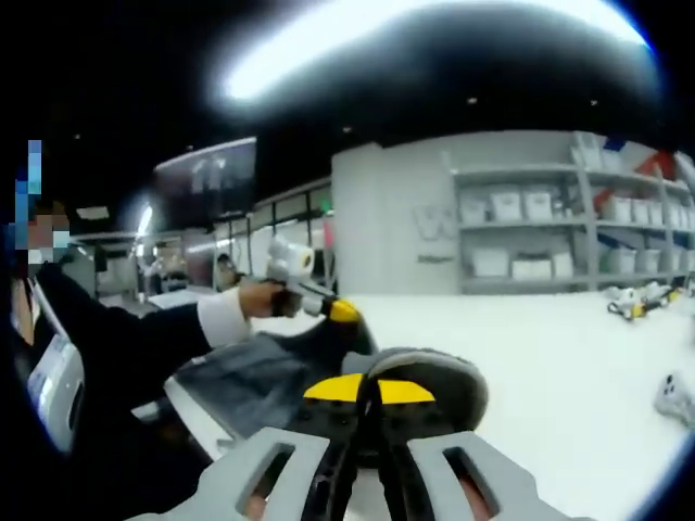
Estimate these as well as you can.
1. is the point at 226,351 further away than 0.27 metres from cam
yes
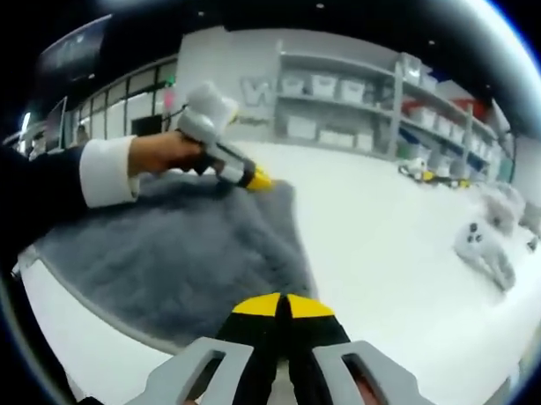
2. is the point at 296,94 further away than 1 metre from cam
yes
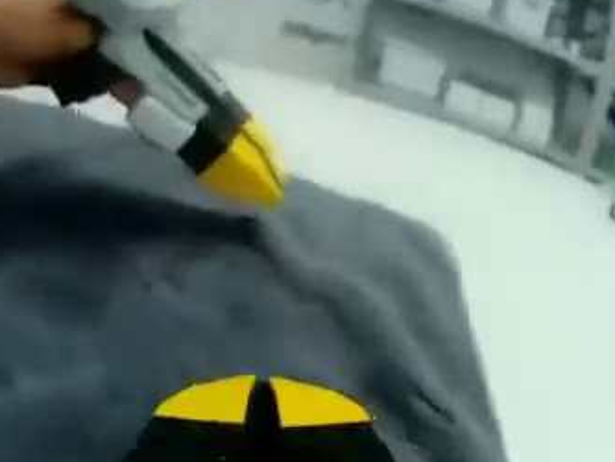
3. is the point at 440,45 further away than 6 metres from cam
no
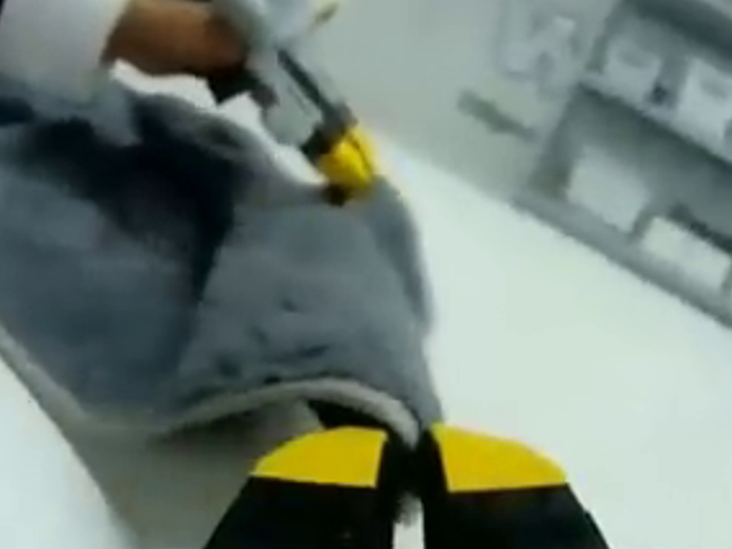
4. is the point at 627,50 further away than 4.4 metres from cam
no
